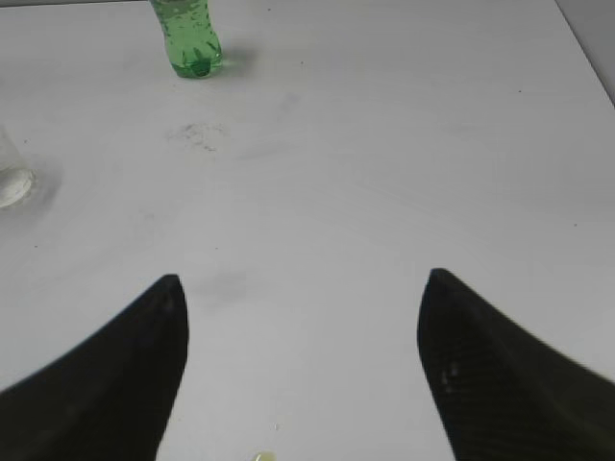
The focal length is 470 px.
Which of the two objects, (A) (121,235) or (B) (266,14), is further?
(B) (266,14)

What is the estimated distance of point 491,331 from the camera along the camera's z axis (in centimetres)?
8.9

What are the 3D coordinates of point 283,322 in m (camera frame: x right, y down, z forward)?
(-0.020, 0.083, 0.359)

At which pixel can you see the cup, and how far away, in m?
(12,177), 0.450 m

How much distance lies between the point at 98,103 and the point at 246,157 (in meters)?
0.19

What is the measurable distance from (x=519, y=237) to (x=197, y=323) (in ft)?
0.88

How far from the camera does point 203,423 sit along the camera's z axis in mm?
320

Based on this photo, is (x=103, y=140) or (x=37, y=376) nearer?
(x=37, y=376)

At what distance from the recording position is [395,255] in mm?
388

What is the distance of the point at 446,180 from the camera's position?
0.43 m

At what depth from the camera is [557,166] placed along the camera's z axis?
0.44 metres

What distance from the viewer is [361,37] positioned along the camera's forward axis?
0.57 m

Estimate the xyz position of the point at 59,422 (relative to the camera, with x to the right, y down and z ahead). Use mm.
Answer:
(-33, 27, 62)

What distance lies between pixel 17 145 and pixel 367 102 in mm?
367

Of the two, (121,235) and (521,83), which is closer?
(121,235)

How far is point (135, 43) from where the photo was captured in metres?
0.59

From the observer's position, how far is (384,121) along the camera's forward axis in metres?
0.48

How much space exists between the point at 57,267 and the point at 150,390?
1.161 feet
